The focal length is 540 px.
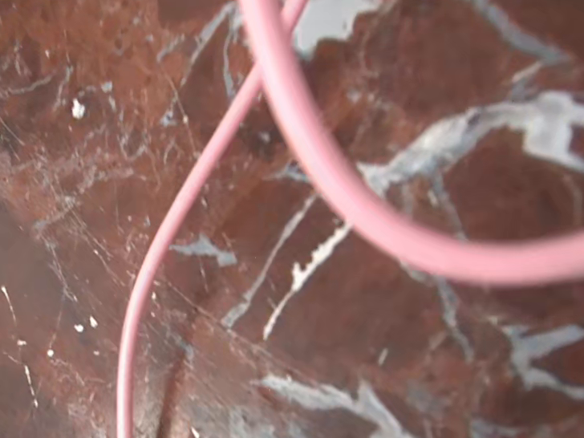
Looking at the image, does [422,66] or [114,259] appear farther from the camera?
[114,259]

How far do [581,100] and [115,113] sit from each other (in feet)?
0.357

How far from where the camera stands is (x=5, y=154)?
7.14 inches

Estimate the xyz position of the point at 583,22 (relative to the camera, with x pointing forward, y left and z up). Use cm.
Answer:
(11.9, -4.6, 3.0)

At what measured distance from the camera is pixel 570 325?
0.358ft

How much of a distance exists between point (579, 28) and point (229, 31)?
0.236ft

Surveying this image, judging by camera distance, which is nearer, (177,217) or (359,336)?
(359,336)

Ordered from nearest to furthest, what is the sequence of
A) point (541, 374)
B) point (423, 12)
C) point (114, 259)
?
point (541, 374)
point (423, 12)
point (114, 259)

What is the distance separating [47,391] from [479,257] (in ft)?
0.396

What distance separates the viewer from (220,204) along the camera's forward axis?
0.463ft

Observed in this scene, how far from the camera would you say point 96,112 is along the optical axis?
16.5 cm

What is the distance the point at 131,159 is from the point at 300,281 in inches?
2.45

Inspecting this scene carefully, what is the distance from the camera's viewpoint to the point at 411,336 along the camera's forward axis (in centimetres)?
11.8

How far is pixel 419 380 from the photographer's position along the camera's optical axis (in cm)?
11.5

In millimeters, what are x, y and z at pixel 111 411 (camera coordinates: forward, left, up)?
(142, 49, -51)

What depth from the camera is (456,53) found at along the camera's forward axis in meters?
0.126

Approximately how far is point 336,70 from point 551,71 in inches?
1.53

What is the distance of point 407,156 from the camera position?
12.6 centimetres

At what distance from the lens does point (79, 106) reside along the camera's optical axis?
16.9 cm

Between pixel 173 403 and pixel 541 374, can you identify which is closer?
pixel 541 374

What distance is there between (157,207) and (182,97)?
0.028 metres

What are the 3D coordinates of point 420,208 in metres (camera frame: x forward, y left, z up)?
(0.123, -0.023, 0.001)

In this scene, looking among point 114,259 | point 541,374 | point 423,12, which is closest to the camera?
point 541,374
